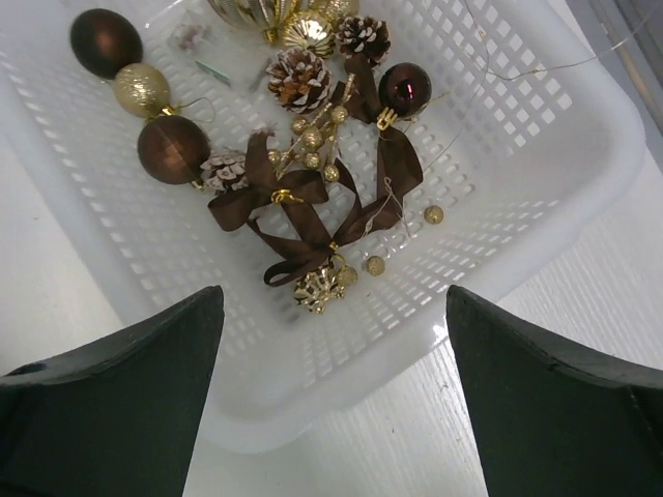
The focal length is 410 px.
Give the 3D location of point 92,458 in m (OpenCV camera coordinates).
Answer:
(-0.043, 0.037, 0.071)

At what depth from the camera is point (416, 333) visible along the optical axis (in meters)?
0.188

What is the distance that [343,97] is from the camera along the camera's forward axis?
0.280m

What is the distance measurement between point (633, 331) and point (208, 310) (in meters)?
0.296

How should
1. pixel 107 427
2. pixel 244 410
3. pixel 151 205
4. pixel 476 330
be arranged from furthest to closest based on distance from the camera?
pixel 151 205 → pixel 244 410 → pixel 476 330 → pixel 107 427

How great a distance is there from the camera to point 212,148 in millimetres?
306

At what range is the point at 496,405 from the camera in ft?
0.338

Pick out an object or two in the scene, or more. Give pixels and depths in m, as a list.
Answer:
- white lattice basket (580, 155): 0.208 m

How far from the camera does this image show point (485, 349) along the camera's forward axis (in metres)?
0.111

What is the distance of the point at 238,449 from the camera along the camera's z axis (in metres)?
0.189

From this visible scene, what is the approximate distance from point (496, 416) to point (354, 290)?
7.60 inches

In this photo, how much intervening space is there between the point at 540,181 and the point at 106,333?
0.315 meters

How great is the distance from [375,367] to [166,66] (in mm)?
281

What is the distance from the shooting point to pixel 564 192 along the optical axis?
20.4cm

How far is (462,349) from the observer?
0.131 meters

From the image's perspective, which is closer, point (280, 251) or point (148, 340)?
point (148, 340)

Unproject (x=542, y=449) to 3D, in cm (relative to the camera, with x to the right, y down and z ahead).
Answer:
(4.1, 4.0, 8.1)

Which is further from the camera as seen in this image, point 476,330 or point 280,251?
point 280,251
